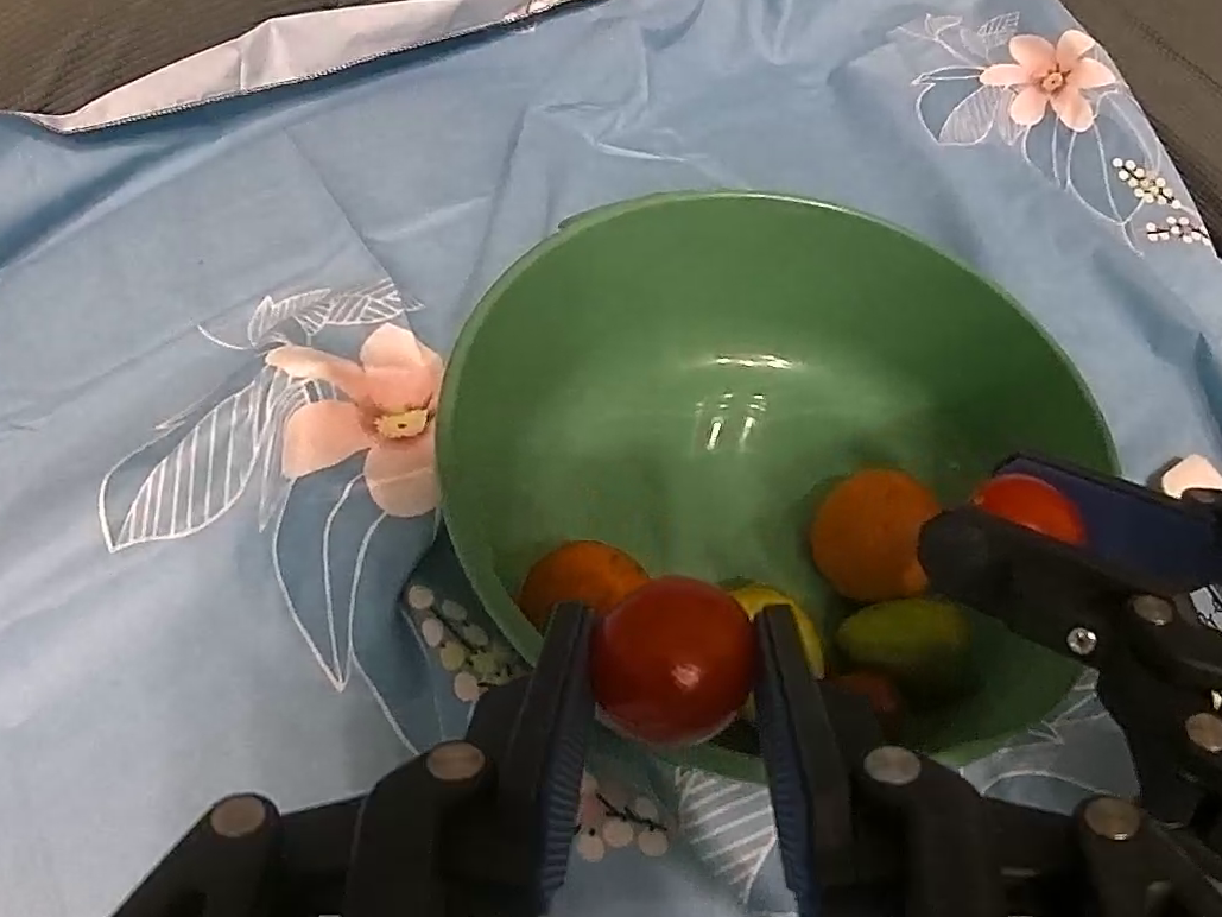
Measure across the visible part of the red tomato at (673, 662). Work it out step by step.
True span ≈ 2.7 cm
Edge pixels: (673, 576), (673, 746)
Span in the image = 746 - 576 = 170 px
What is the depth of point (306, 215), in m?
0.328
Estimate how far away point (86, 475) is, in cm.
20.9
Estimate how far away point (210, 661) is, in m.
0.201
